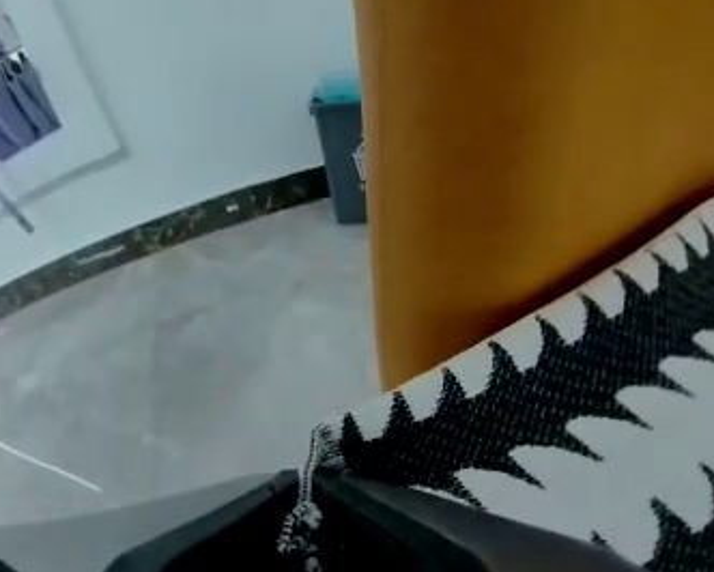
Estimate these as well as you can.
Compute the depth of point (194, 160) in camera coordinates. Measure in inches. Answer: 29.0 in
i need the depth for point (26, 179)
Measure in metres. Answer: 0.552 m
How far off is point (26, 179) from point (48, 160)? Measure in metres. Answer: 0.090 m
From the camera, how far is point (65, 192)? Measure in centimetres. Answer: 62.5 cm
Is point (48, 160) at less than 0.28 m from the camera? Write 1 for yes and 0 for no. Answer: 0
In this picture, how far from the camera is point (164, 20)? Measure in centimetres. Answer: 48.3 cm
